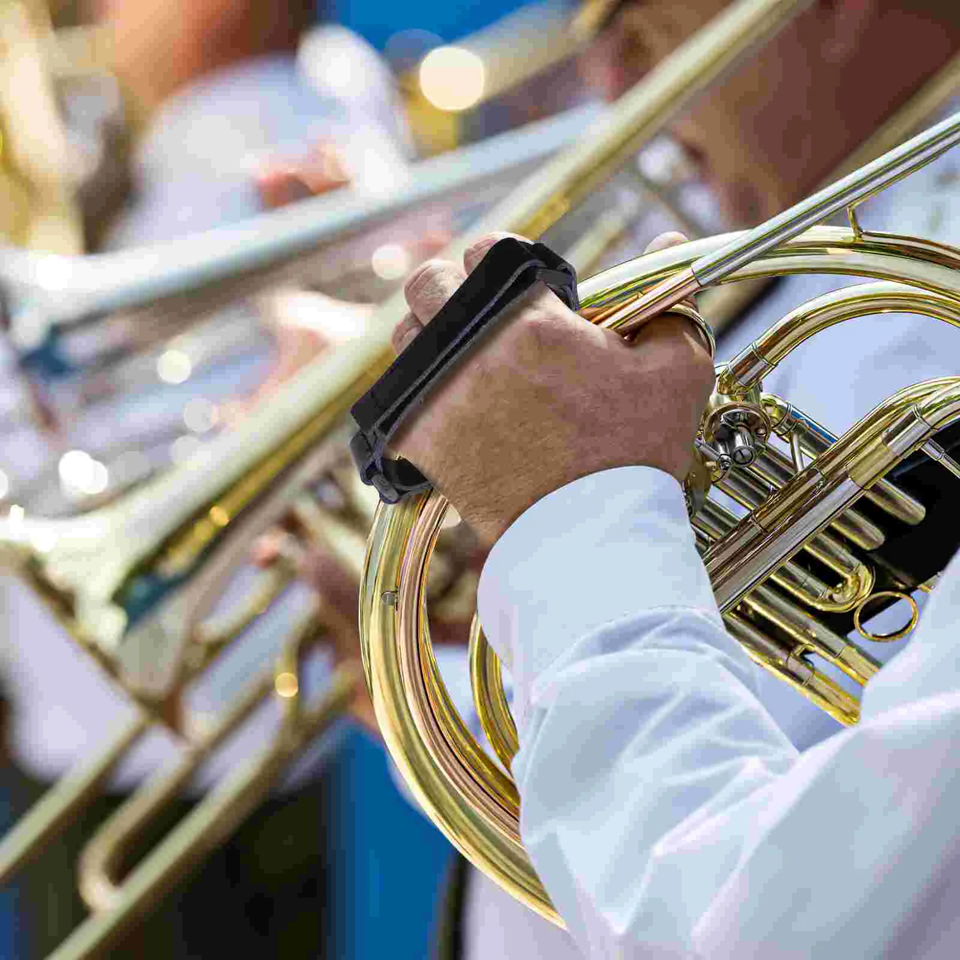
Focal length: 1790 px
I want to know how far the black leather hand guard is from the camera.
Its depth is about 691 mm.
Can u tell how long the black leather hand guard is
It's about 112 mm long.
